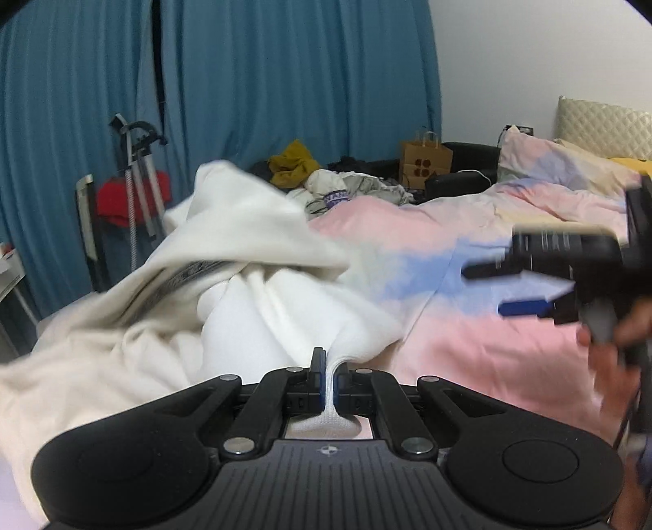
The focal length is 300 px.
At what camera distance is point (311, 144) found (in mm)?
1624

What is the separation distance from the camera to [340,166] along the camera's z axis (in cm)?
143.9

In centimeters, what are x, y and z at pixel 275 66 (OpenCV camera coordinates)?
(-30.2, -117.9, 134.8)

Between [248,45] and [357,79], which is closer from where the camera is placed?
[248,45]

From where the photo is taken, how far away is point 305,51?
1.36m

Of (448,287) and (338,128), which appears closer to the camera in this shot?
(448,287)

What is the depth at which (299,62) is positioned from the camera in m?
1.38

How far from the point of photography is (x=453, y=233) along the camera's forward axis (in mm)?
632

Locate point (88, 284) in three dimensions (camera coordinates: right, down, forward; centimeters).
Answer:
(-140.0, 1.3, 135.6)

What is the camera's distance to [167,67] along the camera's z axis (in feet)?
3.70

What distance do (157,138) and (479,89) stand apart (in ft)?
5.90

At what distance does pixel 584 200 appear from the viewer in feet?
2.13

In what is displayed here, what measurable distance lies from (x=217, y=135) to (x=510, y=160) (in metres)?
1.42

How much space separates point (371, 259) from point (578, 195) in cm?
72.7

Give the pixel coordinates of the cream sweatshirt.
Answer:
(253, 261)

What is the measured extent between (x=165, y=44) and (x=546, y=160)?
187.7 cm

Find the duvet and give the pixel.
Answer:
(469, 338)

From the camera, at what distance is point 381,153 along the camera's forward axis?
1.79 meters

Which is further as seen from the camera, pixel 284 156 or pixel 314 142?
pixel 314 142
